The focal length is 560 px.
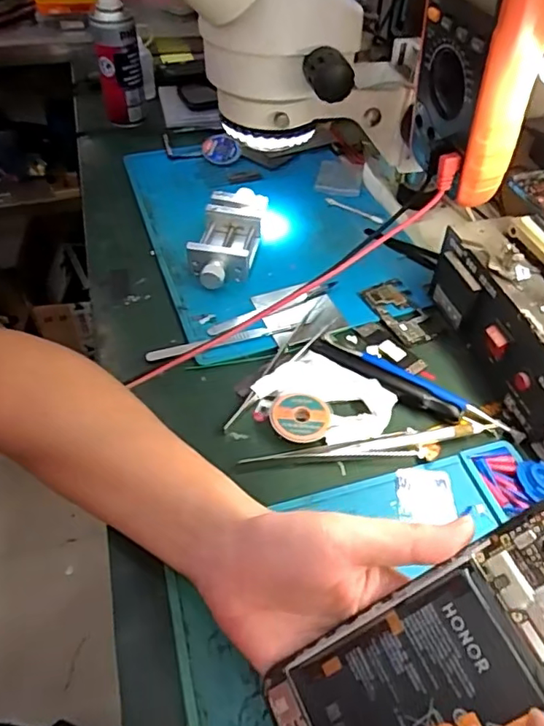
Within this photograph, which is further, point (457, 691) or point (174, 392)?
point (174, 392)

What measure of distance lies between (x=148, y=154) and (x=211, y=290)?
268mm

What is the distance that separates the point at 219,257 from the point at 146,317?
8.3 cm

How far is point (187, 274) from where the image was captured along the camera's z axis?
1.707 feet

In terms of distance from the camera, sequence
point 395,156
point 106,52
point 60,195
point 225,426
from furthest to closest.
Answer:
point 60,195 → point 106,52 → point 395,156 → point 225,426

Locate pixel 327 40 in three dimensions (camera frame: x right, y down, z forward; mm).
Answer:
(40, -234, 383)

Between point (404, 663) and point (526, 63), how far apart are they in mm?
315

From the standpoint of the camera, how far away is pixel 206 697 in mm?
300

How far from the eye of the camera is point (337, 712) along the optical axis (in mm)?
259

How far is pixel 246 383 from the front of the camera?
1.437 feet

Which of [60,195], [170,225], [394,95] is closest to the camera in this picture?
[394,95]

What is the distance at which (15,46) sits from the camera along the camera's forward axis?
81.6cm

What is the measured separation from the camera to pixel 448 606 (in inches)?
9.81

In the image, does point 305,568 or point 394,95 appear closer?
point 305,568

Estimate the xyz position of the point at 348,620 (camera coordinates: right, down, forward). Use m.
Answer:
(0.036, 0.119, 0.270)

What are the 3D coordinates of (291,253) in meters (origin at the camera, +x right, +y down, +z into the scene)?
(0.019, -0.111, 0.549)

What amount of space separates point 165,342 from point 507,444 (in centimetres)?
27.4

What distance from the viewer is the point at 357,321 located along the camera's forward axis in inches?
19.19

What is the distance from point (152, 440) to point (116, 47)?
538 millimetres

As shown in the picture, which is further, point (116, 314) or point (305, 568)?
point (116, 314)

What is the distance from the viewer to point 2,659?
1009 millimetres

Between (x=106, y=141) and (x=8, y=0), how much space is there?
47.8cm

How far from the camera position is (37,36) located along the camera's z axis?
2.807 feet
